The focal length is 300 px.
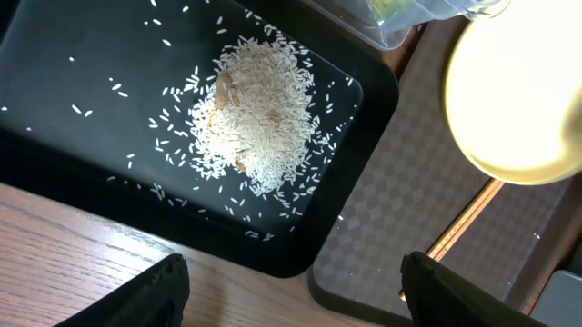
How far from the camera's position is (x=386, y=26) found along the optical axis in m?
0.248

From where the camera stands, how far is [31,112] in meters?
0.203

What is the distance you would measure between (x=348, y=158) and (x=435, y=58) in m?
0.127

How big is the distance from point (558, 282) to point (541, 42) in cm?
30.5

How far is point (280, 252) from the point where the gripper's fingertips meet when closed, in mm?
180

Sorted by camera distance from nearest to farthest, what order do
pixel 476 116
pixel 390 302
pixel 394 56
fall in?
pixel 394 56, pixel 476 116, pixel 390 302

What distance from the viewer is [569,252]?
0.391 meters

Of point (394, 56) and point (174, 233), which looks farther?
point (394, 56)

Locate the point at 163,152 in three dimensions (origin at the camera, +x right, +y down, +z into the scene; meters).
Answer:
(-0.102, -0.009, 0.231)

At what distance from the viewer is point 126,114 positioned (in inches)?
8.62

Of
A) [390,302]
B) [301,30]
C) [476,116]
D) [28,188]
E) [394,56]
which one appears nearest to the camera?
[28,188]

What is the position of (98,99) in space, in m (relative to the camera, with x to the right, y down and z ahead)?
(-0.141, -0.047, 0.212)

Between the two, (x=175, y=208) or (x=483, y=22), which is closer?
(x=175, y=208)

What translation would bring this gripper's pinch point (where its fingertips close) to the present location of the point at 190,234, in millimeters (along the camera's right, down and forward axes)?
(-79, 21, 135)

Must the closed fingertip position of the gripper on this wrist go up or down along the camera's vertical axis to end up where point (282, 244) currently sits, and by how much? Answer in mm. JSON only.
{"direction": "down", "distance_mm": 41}

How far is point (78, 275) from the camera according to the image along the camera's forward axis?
0.773ft

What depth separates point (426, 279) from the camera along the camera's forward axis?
0.081 meters

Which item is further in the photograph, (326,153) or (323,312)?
(323,312)

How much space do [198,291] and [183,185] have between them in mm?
101

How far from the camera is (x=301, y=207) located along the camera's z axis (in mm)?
272

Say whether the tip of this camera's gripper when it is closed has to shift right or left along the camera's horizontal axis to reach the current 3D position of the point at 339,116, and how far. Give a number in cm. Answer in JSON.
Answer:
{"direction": "right", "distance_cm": 4.2}

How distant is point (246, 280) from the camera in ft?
0.903

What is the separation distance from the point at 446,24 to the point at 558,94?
0.164m

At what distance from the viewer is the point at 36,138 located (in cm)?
20.7

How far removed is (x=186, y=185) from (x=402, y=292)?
10.07 inches

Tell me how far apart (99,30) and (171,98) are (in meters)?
0.064

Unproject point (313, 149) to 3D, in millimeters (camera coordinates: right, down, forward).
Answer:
(18, -13, 263)
